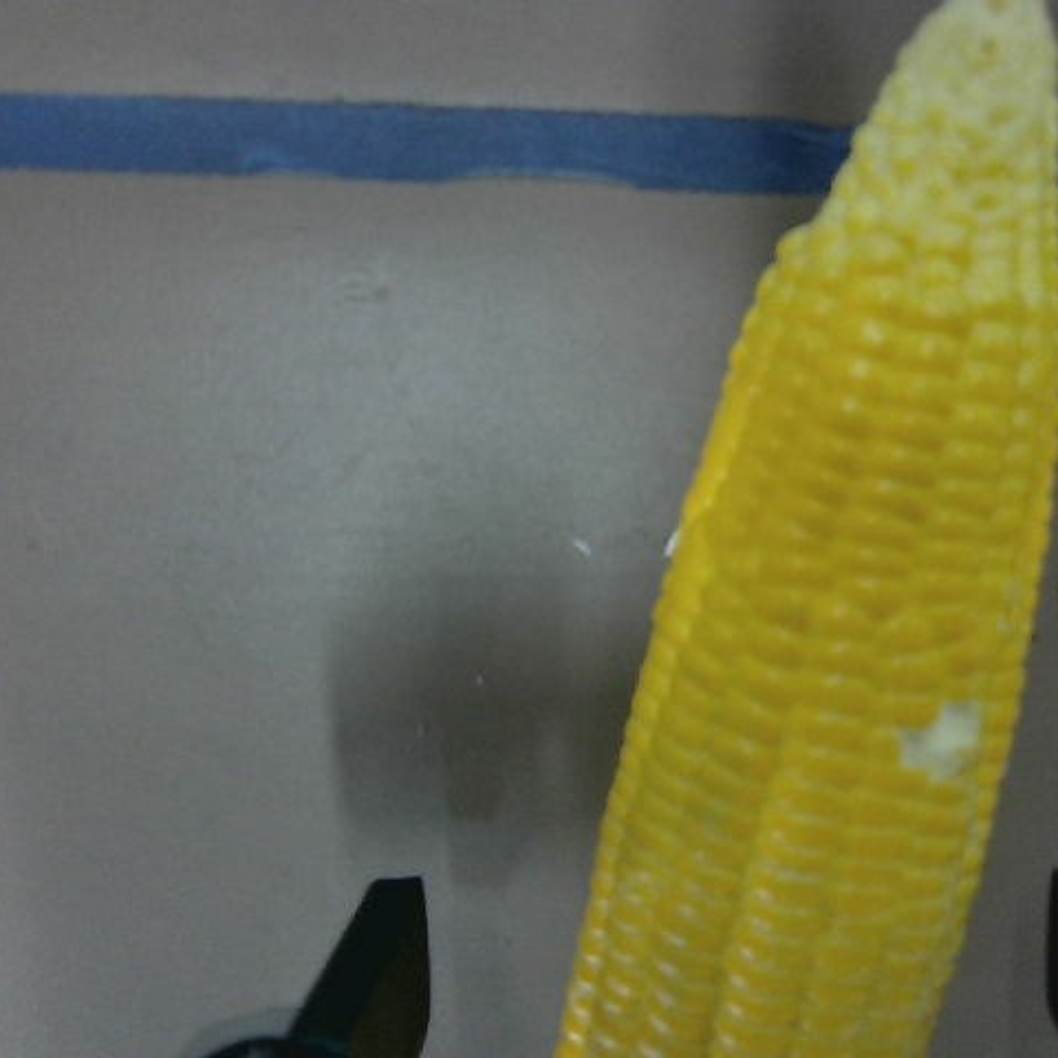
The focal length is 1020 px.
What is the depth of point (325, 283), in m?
0.144
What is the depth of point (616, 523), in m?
0.153
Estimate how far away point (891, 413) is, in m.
0.115
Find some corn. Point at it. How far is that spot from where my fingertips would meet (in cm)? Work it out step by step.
Where the fingertips would meet: at (728, 898), depth: about 16.0 cm
Corn: at (816, 739), depth: about 12.2 cm
Forward = object depth - fingertip depth = 12.2 - 16.0 = -3.8 cm
Right of the fingertips: about 0.8 cm
Down from the fingertips: about -3.3 cm
Total distance = sqrt(forward^2 + right^2 + down^2) = sqrt((-3.8)^2 + 0.8^2 + (-3.3)^2) = 5.1 cm
